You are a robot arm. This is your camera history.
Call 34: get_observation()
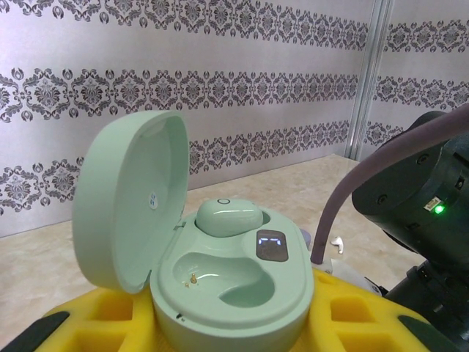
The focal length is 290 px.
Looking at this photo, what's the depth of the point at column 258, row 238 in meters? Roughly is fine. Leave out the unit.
0.09

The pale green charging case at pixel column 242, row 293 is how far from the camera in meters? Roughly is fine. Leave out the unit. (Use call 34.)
0.07

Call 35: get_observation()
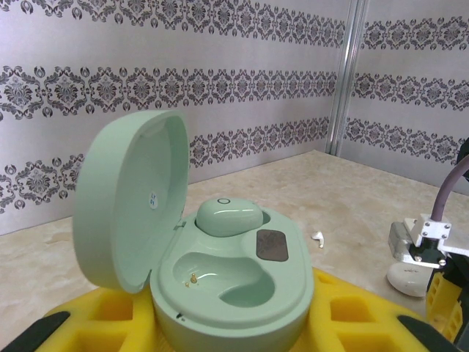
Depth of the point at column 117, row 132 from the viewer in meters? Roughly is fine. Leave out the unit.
0.06

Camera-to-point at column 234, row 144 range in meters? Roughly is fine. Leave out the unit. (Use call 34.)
0.65

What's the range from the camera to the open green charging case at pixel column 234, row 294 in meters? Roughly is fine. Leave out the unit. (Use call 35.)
0.07

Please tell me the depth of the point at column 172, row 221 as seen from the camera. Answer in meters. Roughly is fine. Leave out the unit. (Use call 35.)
0.10

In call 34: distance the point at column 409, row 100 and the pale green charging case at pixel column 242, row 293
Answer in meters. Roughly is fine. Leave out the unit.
0.91

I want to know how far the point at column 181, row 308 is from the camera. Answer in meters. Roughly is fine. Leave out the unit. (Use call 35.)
0.06

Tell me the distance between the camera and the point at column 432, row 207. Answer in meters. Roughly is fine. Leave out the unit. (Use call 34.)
0.13

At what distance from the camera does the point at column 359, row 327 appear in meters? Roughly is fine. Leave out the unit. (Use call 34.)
0.06

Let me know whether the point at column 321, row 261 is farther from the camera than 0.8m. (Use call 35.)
No

